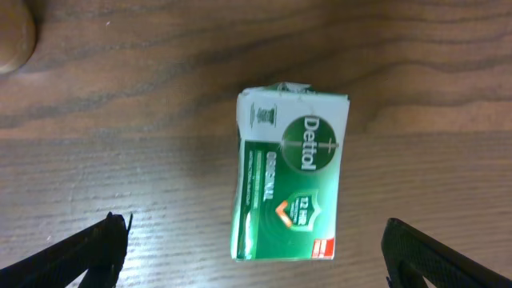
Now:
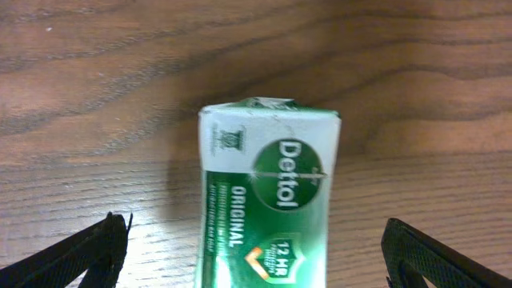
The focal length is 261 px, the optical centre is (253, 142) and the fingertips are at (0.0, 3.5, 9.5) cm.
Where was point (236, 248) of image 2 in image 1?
[268, 202]
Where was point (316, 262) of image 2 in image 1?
[329, 214]
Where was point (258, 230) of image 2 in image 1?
[286, 187]
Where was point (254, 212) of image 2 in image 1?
[283, 173]
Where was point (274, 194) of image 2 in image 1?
[299, 158]
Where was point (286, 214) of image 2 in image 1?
[307, 175]
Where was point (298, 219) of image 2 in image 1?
[316, 179]
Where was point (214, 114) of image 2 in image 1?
[252, 95]
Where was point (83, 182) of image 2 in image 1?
[134, 153]
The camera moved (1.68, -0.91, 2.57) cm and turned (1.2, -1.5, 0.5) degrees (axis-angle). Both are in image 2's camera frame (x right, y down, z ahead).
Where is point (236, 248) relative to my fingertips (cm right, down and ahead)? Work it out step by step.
Match in image 1: (268, 202)
Lens distortion: small
With the camera's turn undone = (268, 202) rotated by (-1.2, 1.5, -0.5) degrees = (276, 208)
Disparity in x = 276 - 236 = 40 px
Pixels from centre = 276 - 253 = 23 px
Depth = (focal length × move right - pixels from centre × move ahead) / disparity = (261 × 1.68 - 23 × 2.57) / 40 = (438.48 - 59.11) / 40 = 379.37 / 40 = 9.5 cm
Right of the camera = (x - centre x) × depth / focal length = (236 - 253) × 9.5 / 261 = -0.6 cm
Down from the camera = (y - centre y) × depth / focal length = (248 - 142) × 9.5 / 261 = 3.9 cm
From the fingertips = (right, down, depth) - fingertips = (-0.6, 3.9, 9.5) - (0.0, 3.5, 9.5) = (-0.6, 0.4, 0.0) cm
Between the fingers? yes
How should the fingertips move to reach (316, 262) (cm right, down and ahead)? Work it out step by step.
Match in image 1: (329, 214)
Lens distortion: small
With the camera's turn undone = (329, 214) rotated by (-1.2, 1.5, -0.5) degrees = (338, 220)
Disparity in y = 220 - 262 = -42 px
Pixels from centre = 220 - 142 = 78 px
Depth = (focal length × move down - pixels from centre × move ahead) / disparity = (261 × (-0.91) - 78 × 2.57) / (-42) = (-237.51 - 200.46) / (-42) = -437.97 / (-42) = 10.4 cm
Right of the camera = (x - centre x) × depth / focal length = (316 - 253) × 10.4 / 261 = 2.5 cm
Down from the camera = (y - centre y) × depth / focal length = (262 - 142) × 10.4 / 261 = 4.8 cm
From the fingertips = (right, down, depth) - fingertips = (2.5, 4.8, 10.4) - (0.0, 3.5, 9.5) = (2.5, 1.3, 0.9) cm
Between the fingers? maybe
